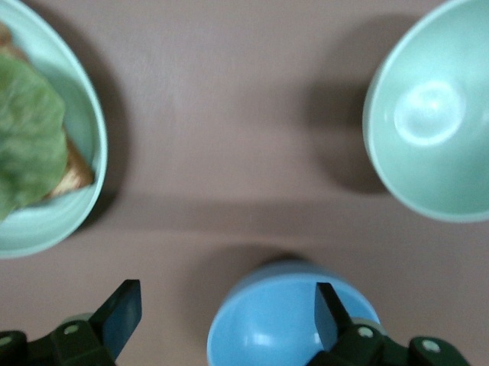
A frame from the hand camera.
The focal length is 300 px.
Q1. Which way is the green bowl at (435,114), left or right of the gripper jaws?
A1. Right.

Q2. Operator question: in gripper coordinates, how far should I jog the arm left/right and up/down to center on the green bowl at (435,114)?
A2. Right: 15.0 centimeters and up: 11.0 centimeters.

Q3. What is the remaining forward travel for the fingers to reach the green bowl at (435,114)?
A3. 6.3 centimeters.

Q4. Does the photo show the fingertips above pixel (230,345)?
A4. Yes.

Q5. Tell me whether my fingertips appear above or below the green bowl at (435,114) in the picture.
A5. Below.

